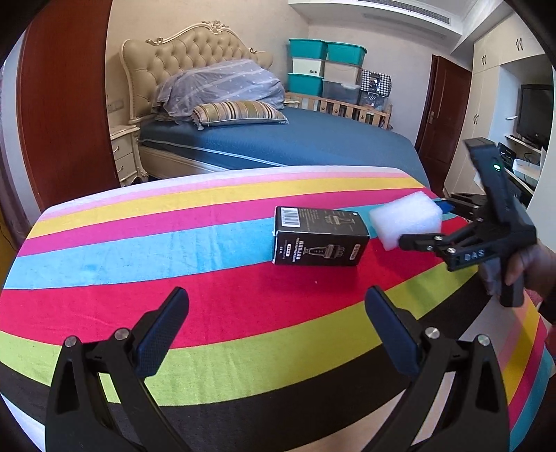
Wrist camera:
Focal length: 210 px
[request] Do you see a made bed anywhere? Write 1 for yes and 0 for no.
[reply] 1
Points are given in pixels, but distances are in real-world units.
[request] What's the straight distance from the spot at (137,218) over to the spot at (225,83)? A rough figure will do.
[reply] 1630 mm
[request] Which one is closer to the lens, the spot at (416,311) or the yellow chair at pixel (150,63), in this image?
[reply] no yellow chair in this image
